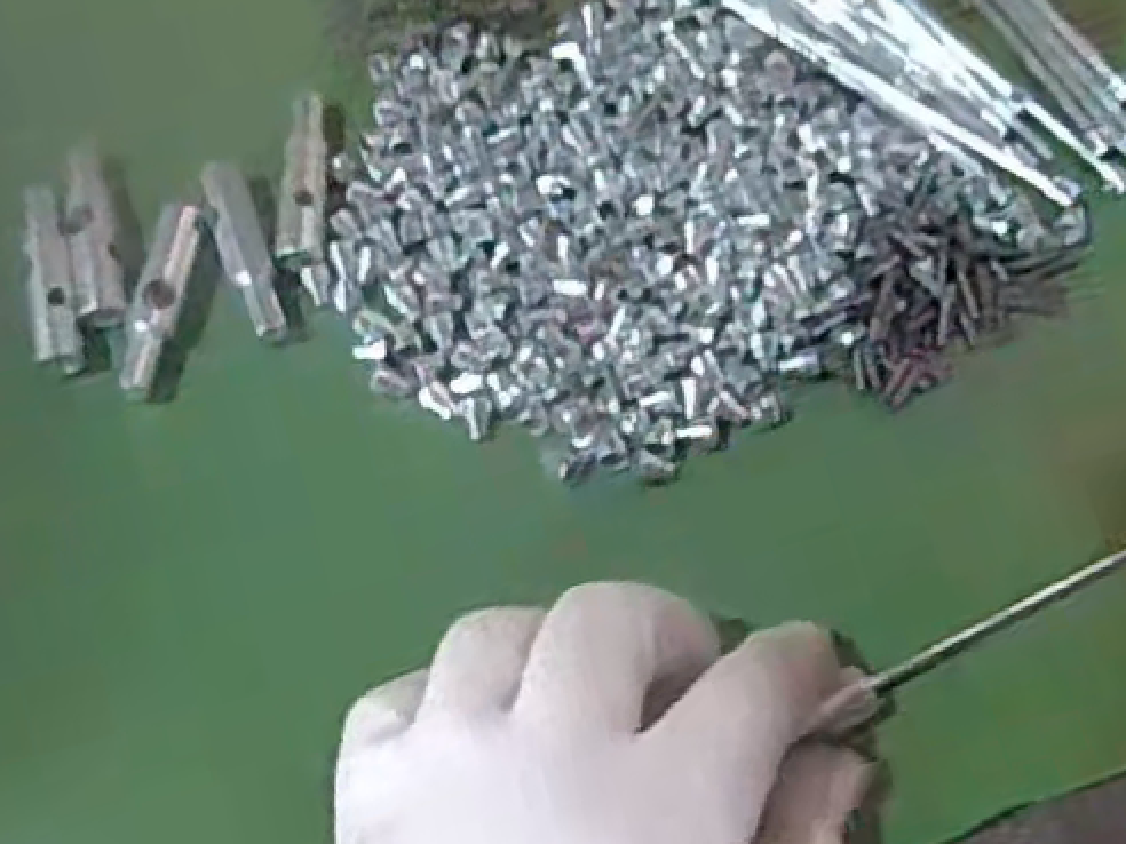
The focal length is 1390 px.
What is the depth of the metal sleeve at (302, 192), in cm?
35.6
